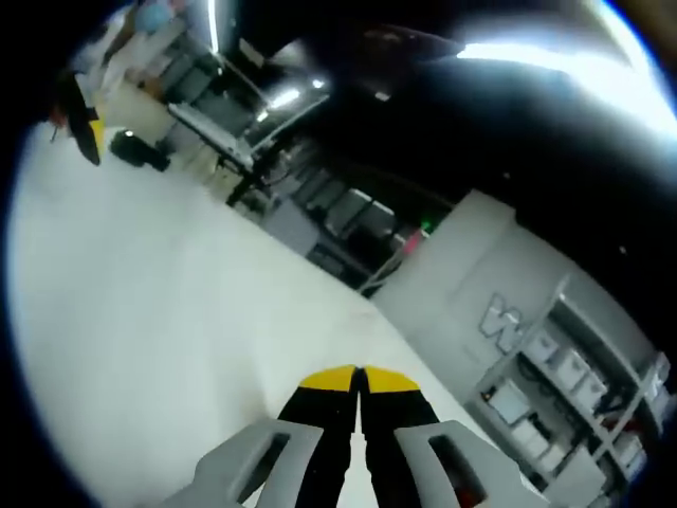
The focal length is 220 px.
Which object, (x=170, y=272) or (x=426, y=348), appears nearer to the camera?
(x=170, y=272)

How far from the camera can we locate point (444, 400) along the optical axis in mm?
584

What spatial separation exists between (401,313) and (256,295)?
7.922 feet

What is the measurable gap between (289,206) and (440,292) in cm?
202.6

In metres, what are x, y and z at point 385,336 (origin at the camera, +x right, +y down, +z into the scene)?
(0.112, 0.245, 0.720)

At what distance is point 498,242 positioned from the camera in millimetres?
2412

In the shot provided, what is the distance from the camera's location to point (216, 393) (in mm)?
143

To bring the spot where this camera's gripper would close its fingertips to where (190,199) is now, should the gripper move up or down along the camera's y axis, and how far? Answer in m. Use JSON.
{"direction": "up", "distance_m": 0.192}

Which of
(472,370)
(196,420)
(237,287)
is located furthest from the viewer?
(472,370)

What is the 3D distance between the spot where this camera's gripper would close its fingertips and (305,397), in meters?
0.058

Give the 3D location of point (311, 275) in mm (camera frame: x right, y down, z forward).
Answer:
(-122, 39, 667)

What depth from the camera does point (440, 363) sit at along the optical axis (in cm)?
211.1

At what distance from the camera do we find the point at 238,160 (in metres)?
0.419

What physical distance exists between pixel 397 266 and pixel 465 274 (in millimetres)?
873

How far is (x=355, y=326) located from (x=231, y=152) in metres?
0.532

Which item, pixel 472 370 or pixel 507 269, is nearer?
pixel 472 370

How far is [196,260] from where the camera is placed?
264mm

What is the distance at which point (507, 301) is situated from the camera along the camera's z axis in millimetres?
2170

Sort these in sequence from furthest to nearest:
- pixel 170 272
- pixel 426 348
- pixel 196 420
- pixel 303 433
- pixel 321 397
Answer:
pixel 426 348 > pixel 170 272 > pixel 196 420 > pixel 321 397 > pixel 303 433

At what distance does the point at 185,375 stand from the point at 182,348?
2.8 cm

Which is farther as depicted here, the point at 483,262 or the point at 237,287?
the point at 483,262

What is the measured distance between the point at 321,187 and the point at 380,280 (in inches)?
100.62

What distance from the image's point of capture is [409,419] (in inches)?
2.45

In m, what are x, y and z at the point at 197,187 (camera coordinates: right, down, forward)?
(-0.395, -0.192, 0.451)

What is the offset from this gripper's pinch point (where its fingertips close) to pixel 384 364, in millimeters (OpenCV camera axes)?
(66, 188, 367)

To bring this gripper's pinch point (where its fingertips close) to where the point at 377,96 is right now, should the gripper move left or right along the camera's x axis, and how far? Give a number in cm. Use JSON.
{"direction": "right", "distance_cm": 4.1}

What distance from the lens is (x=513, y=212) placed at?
238.9 centimetres
